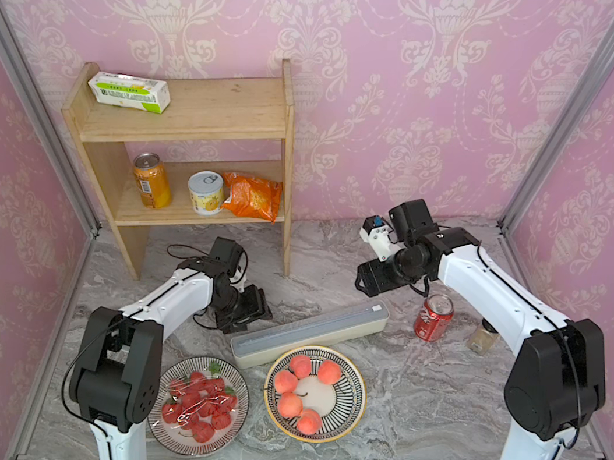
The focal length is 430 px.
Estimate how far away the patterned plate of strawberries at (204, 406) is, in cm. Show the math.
Edges: (197, 456), (211, 357)
Actual size ≈ 19.6 cm
Apparent size = sqrt((211 - 197)^2 + (456 - 357)^2) = 100 px
Depth = focal length * actual size / apparent size = 430 * 19.6 / 100 = 84.3 cm
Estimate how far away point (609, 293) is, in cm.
90.6
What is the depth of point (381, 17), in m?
0.839
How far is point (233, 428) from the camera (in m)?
0.844
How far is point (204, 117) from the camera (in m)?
0.814
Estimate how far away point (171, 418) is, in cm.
85.2
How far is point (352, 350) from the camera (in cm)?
97.8
